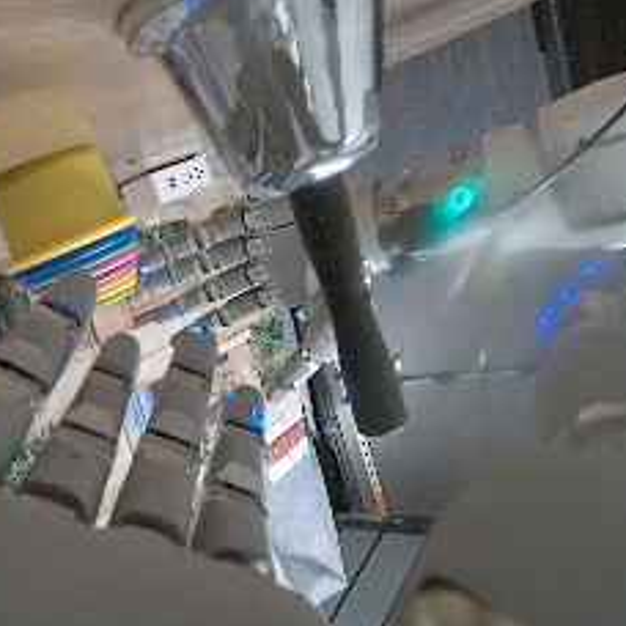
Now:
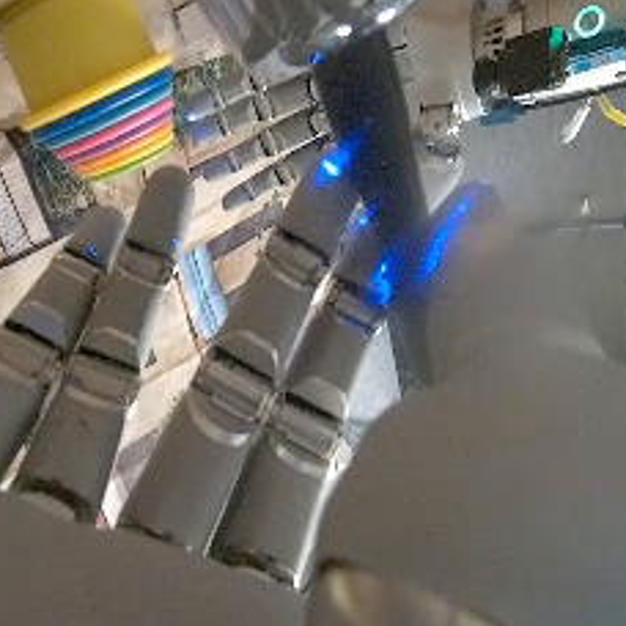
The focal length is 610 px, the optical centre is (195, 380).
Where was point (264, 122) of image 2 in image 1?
[208, 273]
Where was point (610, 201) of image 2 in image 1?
[502, 350]
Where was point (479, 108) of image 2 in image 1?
[384, 262]
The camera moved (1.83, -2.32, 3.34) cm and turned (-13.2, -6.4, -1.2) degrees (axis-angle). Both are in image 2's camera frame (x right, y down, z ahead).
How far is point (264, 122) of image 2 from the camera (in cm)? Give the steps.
In image 1: (208, 273)
Lens distortion: small, but non-square pixels can throw off triangulation
Depth ≈ 43.6 cm
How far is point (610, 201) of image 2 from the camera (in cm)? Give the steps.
In image 1: (502, 350)
Lens distortion: small, but non-square pixels can throw off triangulation
Depth ≈ 179.6 cm
